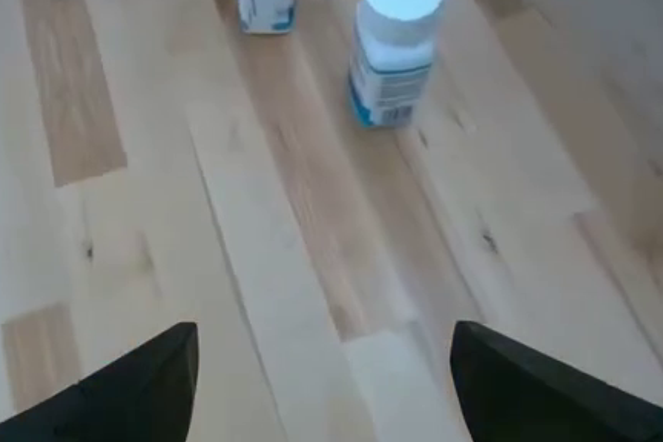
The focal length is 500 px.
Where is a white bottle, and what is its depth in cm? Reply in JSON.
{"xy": [402, 34], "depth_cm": 24.9}
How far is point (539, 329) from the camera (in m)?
0.273
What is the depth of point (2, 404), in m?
0.266
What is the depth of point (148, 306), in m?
0.283
